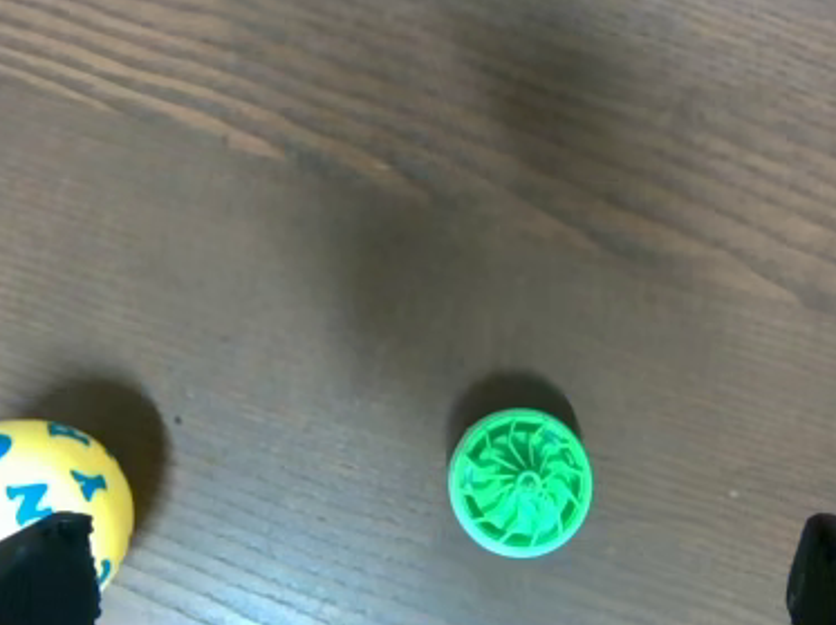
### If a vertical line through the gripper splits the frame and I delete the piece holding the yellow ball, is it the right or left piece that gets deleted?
Left.

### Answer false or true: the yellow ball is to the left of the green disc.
True.

